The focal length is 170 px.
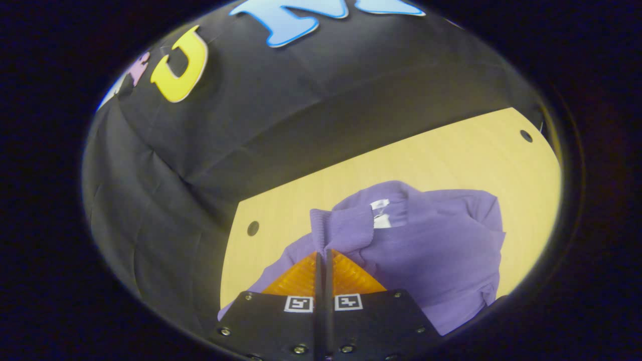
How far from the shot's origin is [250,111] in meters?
0.345

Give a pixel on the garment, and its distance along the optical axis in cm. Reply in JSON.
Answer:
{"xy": [427, 250], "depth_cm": 17.2}

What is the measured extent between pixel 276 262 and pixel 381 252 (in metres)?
0.241

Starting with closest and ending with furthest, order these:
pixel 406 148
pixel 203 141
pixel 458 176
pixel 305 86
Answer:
pixel 458 176 < pixel 305 86 < pixel 406 148 < pixel 203 141

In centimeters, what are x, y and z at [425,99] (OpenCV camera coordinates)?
(26.0, -24.2, 28.9)

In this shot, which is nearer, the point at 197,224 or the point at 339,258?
the point at 339,258

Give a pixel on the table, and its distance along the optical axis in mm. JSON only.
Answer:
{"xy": [401, 160], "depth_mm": 352}

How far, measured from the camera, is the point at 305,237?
0.328 meters

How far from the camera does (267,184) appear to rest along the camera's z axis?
1.991 feet

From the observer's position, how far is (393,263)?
0.182 meters

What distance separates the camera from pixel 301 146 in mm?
442

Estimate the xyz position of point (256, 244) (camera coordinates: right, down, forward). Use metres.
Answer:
(-0.195, 0.203, 0.423)

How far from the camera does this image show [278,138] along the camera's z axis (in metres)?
0.419

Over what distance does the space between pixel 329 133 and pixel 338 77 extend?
6.65 inches

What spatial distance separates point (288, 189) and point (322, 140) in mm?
210

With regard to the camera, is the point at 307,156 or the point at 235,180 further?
the point at 235,180

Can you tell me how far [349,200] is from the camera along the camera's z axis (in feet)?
1.036

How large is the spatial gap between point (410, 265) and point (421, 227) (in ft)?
0.221

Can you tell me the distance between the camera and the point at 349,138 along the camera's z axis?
0.416m
